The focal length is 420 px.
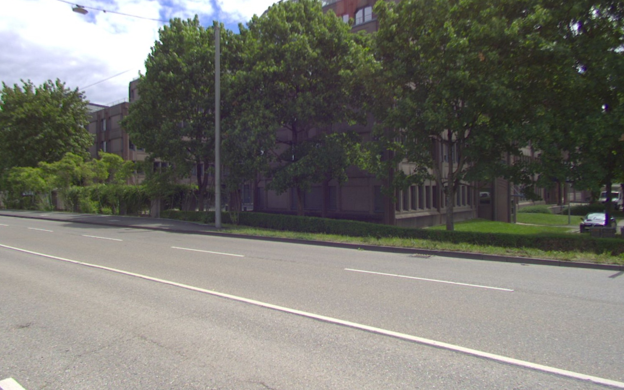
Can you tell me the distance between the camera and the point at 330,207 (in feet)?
102

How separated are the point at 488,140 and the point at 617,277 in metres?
8.36

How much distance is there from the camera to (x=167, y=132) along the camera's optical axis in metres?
22.4

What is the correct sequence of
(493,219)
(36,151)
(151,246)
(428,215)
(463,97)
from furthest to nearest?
(36,151) → (493,219) → (428,215) → (463,97) → (151,246)

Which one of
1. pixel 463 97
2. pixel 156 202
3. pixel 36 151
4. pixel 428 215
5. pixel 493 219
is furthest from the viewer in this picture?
pixel 36 151

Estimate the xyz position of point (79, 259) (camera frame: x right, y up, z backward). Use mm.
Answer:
(-5538, -1501, -9535)

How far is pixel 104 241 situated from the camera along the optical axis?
45.8 feet

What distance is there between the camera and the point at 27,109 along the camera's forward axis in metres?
41.3

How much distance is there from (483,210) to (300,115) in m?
26.7

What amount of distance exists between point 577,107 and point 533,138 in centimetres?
256

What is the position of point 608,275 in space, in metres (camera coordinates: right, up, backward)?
(5.41, -1.43, -8.27)

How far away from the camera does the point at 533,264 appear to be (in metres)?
9.66

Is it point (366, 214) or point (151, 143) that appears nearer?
point (151, 143)

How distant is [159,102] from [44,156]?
31618mm

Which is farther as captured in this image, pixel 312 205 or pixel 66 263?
pixel 312 205

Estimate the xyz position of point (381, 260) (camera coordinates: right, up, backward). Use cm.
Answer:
(160, -150, -1005)

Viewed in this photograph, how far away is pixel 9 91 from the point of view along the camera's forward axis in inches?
1637

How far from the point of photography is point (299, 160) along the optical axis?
2140cm

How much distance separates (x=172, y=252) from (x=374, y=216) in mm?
19230

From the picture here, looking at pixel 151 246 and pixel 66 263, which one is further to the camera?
pixel 151 246

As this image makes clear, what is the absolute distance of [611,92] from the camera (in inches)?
649

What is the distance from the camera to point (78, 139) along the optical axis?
46.0 meters

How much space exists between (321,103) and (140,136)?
36.2ft
